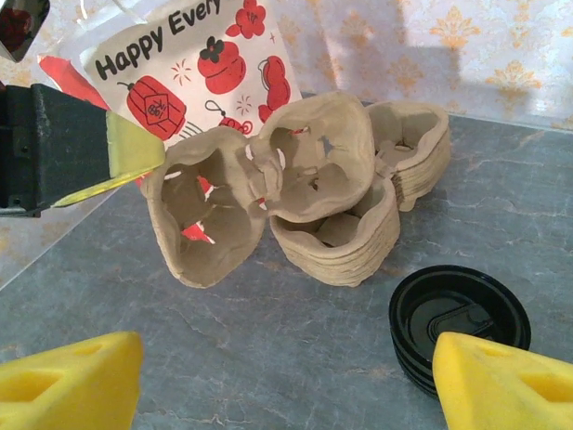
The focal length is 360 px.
How far does the worktop at x=266, y=337 lie from the point of view of this shot?
1: 36.4 centimetres
2: 59.1 centimetres
-> 1
Which is the more distant of point x=124, y=253 and the takeout coffee at x=459, y=319?
1: the takeout coffee at x=459, y=319
2: point x=124, y=253
-> 2
Tell me the distance from the viewpoint to the top carrier at x=210, y=216.
1: 12.6 centimetres
2: 27.5 centimetres
-> 2
quick q: point x=97, y=345 under 4 centimetres from the cam?
1: Yes
2: No
-> 2
Need to know if point x=239, y=137 is further from the camera than point x=4, y=37.
1: No
2: Yes
-> 2
Would you say point x=545, y=176 sits under 57 centimetres away from the camera?
1: No
2: Yes
-> 2
Please compute the straight-line distance between the worktop at x=266, y=337 and the top carrier at x=210, y=216.
1: 15.5 centimetres
2: 7.9 centimetres
-> 1
